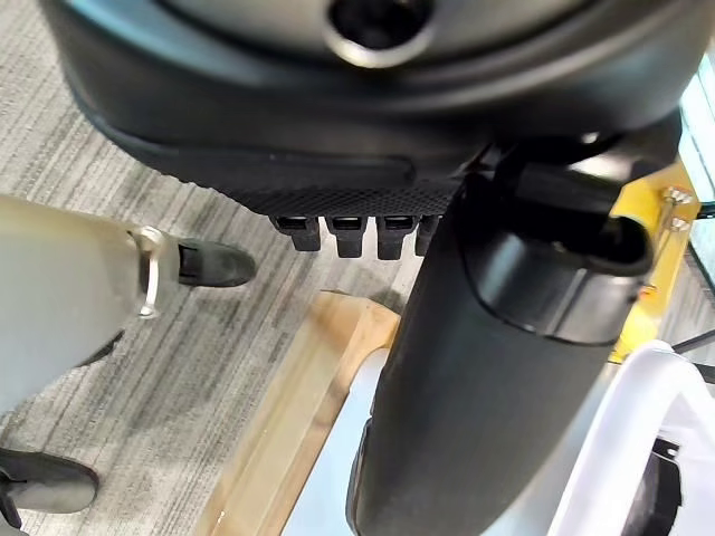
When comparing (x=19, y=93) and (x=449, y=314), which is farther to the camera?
(x=19, y=93)

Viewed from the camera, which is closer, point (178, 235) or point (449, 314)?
point (449, 314)

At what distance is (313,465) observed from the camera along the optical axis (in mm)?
431

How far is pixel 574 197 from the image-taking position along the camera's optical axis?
0.200ft

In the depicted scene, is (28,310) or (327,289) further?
(327,289)

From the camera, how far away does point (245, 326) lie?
0.537 metres

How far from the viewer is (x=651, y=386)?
21.3cm

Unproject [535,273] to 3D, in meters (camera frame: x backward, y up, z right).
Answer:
(-0.061, 0.002, 0.029)

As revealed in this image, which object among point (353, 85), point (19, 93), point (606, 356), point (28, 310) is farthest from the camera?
point (19, 93)

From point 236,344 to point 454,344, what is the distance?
0.521 m

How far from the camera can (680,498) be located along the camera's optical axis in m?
0.367

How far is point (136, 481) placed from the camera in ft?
1.588

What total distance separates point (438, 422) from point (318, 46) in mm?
80

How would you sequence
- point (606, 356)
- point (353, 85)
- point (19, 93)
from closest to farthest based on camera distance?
point (353, 85) < point (606, 356) < point (19, 93)

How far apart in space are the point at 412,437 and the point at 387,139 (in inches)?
2.92

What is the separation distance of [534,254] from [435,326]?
2.6cm

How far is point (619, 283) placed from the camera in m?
0.061

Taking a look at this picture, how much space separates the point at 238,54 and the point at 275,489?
48.2 cm

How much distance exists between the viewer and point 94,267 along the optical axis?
8.50 inches

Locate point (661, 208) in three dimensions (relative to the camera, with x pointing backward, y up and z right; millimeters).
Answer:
(-763, 169, 638)

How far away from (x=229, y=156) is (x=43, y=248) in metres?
0.182

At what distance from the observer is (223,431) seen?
0.534 metres

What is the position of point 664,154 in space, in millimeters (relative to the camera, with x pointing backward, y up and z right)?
(-55, 21, 47)
